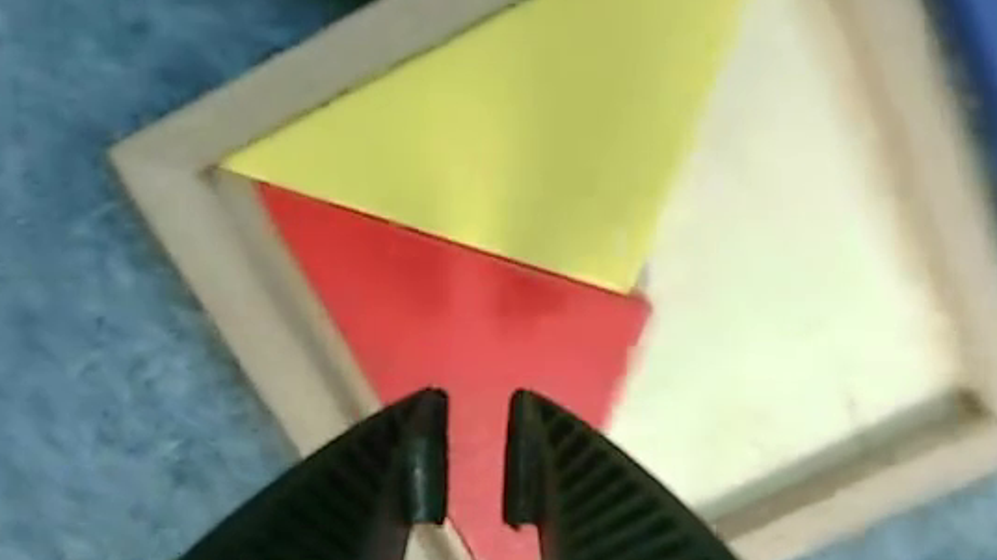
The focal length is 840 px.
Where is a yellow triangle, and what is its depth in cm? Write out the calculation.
Position in the image: (529, 140)
Edges: (506, 9), (641, 264)
Size in the image = sqrt((641 - 506)^2 + (264 - 9)^2) = 289 px
Real size ≈ 4.6 cm
Depth = focal length * real size / size in the image = 840 * 4.6 / 289 = 13.4 cm
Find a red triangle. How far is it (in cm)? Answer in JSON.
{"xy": [430, 311], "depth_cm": 13.8}
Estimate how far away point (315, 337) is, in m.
0.143
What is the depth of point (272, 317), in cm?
13.9
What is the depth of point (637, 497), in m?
0.101
